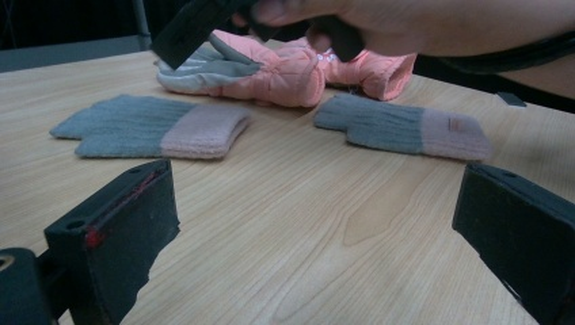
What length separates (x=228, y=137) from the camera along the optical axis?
0.774ft

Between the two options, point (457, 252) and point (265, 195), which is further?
point (265, 195)

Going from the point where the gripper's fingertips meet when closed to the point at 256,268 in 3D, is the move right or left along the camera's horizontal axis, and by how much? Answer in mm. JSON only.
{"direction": "left", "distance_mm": 26}

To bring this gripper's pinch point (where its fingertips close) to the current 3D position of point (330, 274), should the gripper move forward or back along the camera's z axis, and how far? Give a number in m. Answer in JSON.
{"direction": "forward", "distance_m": 0.039}

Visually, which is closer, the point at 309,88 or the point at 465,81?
the point at 309,88

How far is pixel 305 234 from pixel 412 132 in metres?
0.157

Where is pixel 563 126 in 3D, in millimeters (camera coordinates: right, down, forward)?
(306, -40, 324)

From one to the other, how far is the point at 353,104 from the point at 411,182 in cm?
12.2

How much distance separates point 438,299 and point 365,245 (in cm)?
4.4

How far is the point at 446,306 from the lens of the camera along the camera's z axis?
0.141m

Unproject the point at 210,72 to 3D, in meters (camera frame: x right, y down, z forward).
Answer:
(-0.085, -0.100, 0.325)

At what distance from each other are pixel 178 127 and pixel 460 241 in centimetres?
22.0

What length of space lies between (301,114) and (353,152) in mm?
83

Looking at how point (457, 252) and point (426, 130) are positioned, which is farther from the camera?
point (426, 130)

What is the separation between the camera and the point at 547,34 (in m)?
0.194

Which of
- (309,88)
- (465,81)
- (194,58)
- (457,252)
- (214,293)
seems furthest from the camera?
(465,81)

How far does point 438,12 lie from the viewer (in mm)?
200

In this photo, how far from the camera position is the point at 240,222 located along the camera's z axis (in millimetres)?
179

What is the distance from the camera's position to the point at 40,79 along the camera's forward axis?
36.3cm

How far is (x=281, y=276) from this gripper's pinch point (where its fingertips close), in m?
0.064

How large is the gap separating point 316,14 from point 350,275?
17.3 centimetres

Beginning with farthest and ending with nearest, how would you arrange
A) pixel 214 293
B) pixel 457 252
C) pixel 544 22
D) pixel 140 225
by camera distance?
pixel 544 22, pixel 457 252, pixel 214 293, pixel 140 225

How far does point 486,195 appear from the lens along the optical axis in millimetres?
80

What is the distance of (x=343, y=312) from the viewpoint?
0.446 feet

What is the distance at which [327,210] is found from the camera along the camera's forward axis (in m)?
0.192

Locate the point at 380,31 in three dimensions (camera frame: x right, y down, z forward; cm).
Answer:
(6.9, -9.8, 21.9)

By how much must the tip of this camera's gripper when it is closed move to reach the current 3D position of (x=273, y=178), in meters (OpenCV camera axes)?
(-0.020, 0.004, 0.105)
